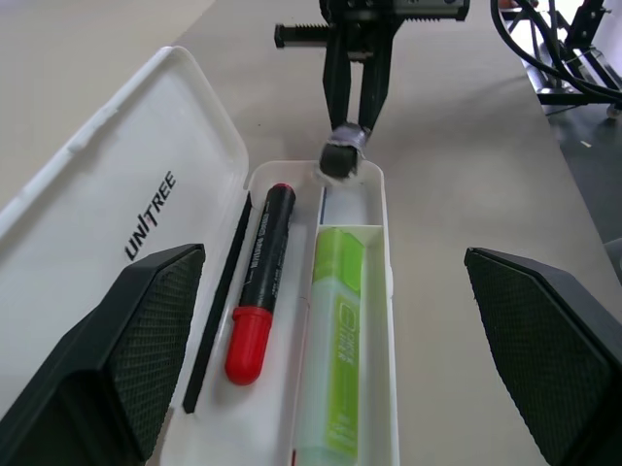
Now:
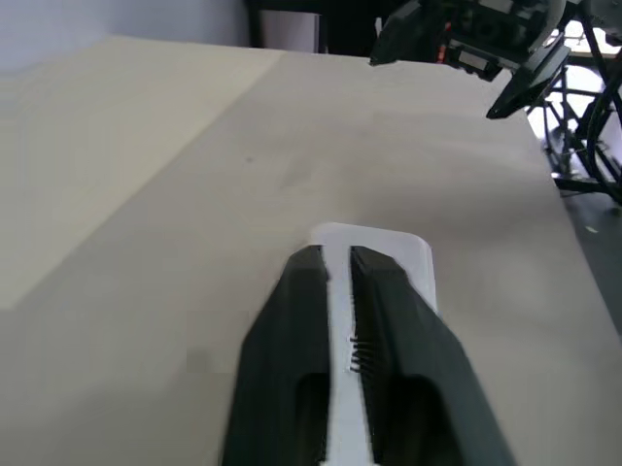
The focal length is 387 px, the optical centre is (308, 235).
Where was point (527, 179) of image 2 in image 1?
[495, 77]
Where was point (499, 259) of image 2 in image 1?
[462, 158]
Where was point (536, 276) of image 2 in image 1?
[502, 170]
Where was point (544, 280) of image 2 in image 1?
[511, 173]
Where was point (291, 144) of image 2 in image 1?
[242, 74]
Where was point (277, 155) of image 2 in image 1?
[228, 87]
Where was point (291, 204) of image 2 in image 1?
[241, 132]
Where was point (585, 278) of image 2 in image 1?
[555, 166]
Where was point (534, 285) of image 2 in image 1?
[499, 179]
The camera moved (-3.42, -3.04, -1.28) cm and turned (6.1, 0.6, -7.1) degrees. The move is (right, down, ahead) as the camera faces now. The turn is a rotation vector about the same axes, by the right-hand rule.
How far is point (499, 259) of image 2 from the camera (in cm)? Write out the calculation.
In image 1: (462, 158)
Lens distortion: small
With the camera's turn undone = (462, 158) rotated by (-6.1, -0.6, 7.1) degrees = (461, 219)
Disparity in y = 219 - 259 = -40 px
Pixels from centre = 219 - 235 = -16 px
Depth = (focal length * move down - pixels from centre * move ahead) / disparity = (387 * (-3.04) - (-16) * (-1.28)) / (-40) = (-1176.48 - 20.48) / (-40) = -1196.96 / (-40) = 29.9 cm
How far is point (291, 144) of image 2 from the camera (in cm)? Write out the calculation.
In image 1: (242, 74)
Lens distortion: small
With the camera's turn undone = (242, 74) rotated by (-6.1, -0.6, 7.1) degrees = (258, 113)
Disparity in x = 258 - 291 = -33 px
Pixels from centre = 258 - 308 = -50 px
Depth = (focal length * move right - pixels from centre * move ahead) / disparity = (387 * (-3.42) - (-50) * (-1.28)) / (-33) = (-1323.54 - 64) / (-33) = -1387.54 / (-33) = 42.0 cm
